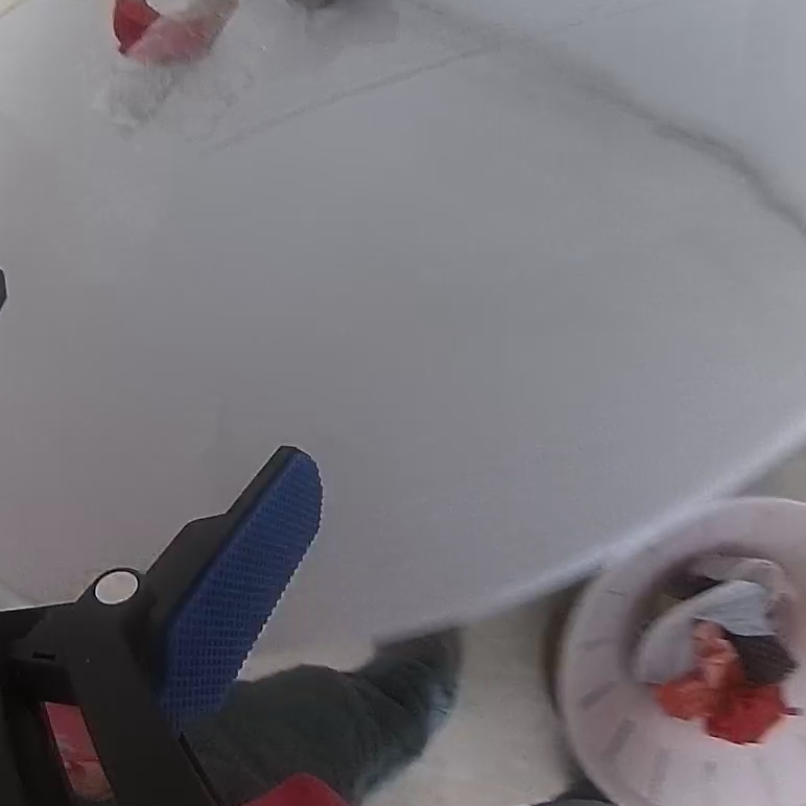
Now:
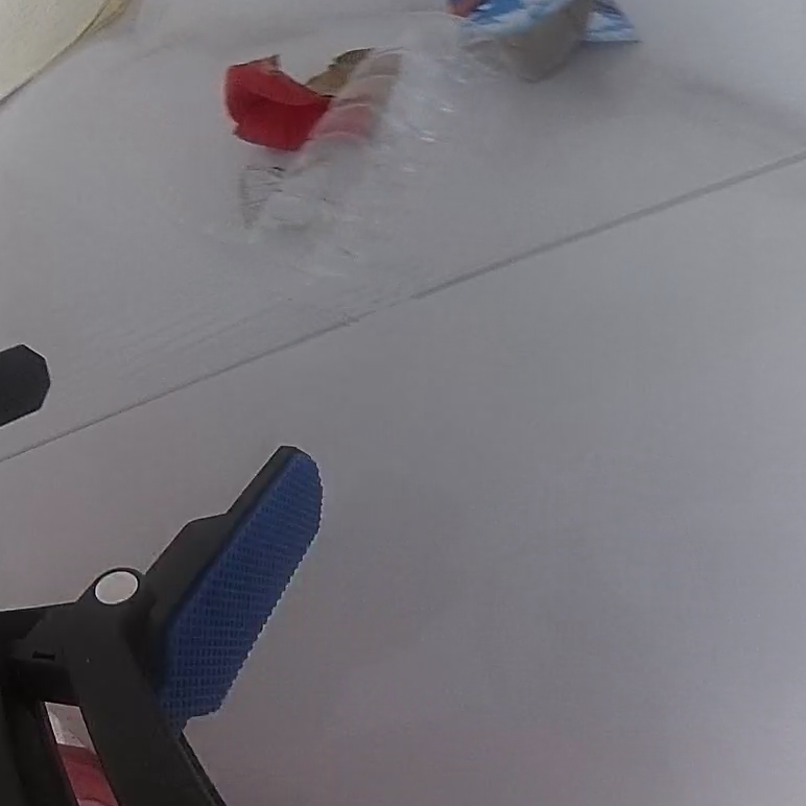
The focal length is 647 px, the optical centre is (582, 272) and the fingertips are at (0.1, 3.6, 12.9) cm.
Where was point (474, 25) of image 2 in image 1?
out of view
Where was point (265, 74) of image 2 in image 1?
[138, 4]
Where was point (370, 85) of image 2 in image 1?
[209, 14]
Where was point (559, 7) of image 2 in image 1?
out of view
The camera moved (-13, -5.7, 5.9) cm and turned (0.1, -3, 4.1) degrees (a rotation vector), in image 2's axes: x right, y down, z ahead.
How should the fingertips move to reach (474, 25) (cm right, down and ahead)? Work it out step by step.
Same point in image 1: out of view, so can't triangulate
Estimated depth ≈ 25.9 cm
Right of the camera ≈ -4.6 cm
Down from the camera ≈ -10.5 cm
From the fingertips = (right, down, depth) - fingertips = (-4.6, -10.5, 25.9) - (0.1, 3.6, 12.9) = (-4.7, -14.1, 13.0) cm
Is that point where the fingertips would close? no
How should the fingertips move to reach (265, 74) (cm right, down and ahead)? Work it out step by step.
Same point in image 1: (138, 4)
Lens distortion: too large to triangulate
Estimated depth ≈ 26.4 cm
Right of the camera ≈ -14.7 cm
Down from the camera ≈ -9.2 cm
From the fingertips = (right, down, depth) - fingertips = (-14.7, -9.2, 26.4) - (0.1, 3.6, 12.9) = (-14.8, -12.8, 13.5) cm
Is that point where the fingertips would close? no
